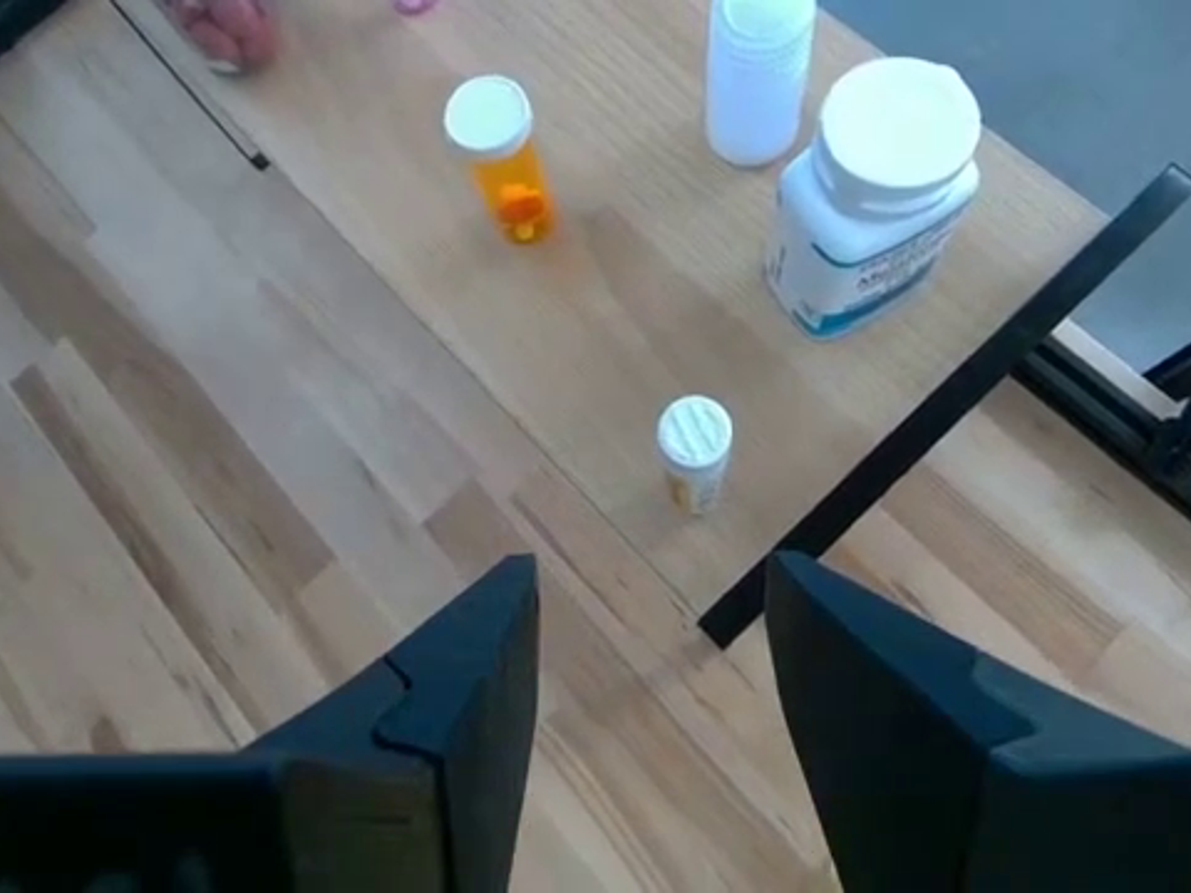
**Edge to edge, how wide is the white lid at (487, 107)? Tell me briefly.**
2.7cm, roughly.

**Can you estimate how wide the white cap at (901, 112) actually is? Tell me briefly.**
Something like 3.9cm.

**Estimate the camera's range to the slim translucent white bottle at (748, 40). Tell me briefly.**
I'd estimate 24.2cm.

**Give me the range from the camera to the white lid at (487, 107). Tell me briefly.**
Estimated at 24.4cm.

